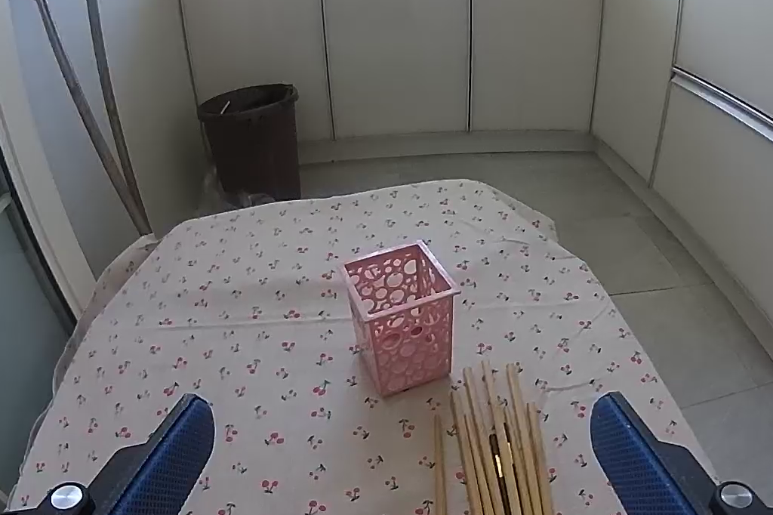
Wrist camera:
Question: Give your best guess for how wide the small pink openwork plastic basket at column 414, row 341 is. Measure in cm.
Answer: 8 cm

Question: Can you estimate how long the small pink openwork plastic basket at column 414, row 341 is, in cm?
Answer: 12 cm

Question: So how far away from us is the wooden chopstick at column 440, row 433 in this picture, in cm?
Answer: 36 cm

